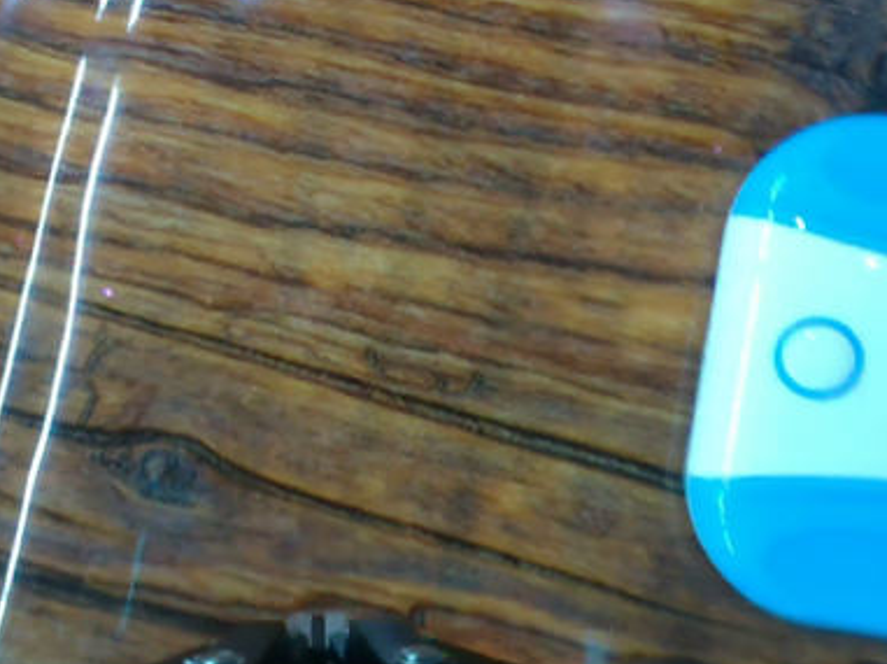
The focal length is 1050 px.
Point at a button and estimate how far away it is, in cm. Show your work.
Pixel: (820, 350)
Edges: (819, 318), (819, 399)
Span in pixels = 399 - 318 = 81 px
Actual span ≈ 2.6 cm
Depth = focal length · actual span / span in pixels = 1050 · 2.6 / 81 = 33.7 cm
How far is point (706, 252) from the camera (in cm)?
36.1
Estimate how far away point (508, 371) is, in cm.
36.4
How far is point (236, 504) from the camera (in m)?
0.36
